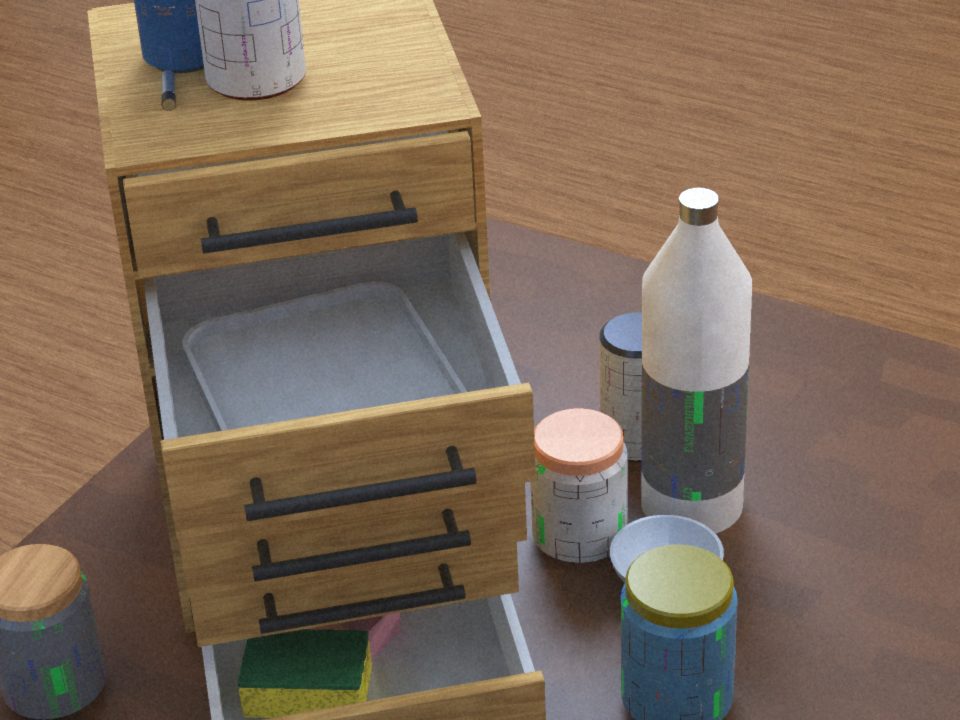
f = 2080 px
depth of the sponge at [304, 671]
The camera is 5.2 feet from the sponge at [304, 671].
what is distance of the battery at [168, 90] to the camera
Somewhere near 4.9 feet.
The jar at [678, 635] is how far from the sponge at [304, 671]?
My estimate is 1.0 feet.
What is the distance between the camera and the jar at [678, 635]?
Around 5.0 feet.
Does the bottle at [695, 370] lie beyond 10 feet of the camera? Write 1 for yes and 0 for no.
0
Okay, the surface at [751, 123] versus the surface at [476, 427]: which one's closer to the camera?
Closer: the surface at [476, 427]
